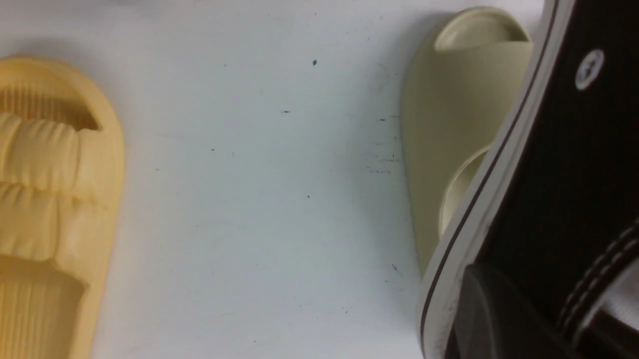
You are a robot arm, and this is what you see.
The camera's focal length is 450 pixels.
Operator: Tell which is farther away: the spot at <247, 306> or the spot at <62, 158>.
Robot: The spot at <247, 306>.
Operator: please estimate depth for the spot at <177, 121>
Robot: Around 35.1 cm.
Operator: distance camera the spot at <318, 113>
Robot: Around 36.5 cm.
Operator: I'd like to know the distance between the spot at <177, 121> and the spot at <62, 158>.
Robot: Around 8.6 cm.
